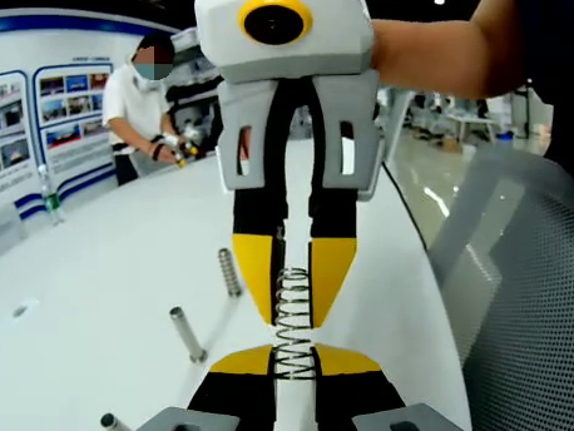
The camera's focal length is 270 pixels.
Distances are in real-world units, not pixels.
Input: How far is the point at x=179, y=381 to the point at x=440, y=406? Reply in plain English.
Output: Estimated: 20.7cm.
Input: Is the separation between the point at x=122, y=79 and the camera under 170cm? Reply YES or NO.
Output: YES
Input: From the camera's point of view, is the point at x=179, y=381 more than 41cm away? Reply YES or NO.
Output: NO
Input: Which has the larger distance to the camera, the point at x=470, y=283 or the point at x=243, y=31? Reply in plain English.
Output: My answer is the point at x=470, y=283.
